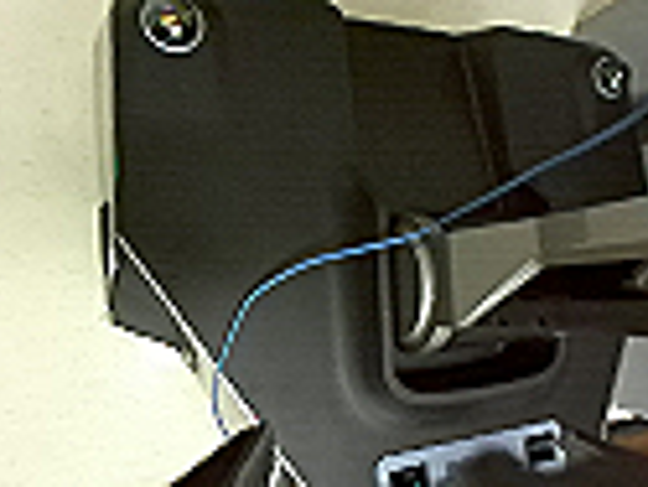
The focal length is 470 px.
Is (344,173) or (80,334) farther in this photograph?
(80,334)

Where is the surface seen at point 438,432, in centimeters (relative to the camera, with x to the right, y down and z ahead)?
(10.7, 17.8, 43.8)

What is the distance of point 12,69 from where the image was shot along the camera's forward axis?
2.091 ft

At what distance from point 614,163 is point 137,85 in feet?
1.832

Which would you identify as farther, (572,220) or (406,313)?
(406,313)

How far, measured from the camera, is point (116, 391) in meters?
0.648

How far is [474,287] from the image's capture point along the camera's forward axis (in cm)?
33.2

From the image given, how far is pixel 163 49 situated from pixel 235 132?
9.4 centimetres

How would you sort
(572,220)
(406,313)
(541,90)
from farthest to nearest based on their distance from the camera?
(541,90) > (406,313) > (572,220)

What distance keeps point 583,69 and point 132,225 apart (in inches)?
22.16

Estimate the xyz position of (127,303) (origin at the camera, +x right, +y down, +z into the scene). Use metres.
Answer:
(-0.179, 0.054, 0.434)

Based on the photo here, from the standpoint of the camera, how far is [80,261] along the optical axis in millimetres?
649

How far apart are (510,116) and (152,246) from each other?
41.4 cm

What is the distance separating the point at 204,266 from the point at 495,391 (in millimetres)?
291

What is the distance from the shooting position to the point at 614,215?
252mm

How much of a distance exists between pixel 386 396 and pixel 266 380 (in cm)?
10.4

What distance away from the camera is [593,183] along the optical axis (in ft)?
1.863

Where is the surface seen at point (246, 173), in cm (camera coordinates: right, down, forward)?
(-6.9, -6.3, 42.2)

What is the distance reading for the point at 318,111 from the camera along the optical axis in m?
0.450

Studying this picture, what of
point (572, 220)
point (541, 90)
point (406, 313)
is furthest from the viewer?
point (541, 90)

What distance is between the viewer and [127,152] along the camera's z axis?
0.400 meters

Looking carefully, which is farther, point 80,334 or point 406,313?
point 80,334

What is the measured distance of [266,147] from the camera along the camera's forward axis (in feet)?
1.414
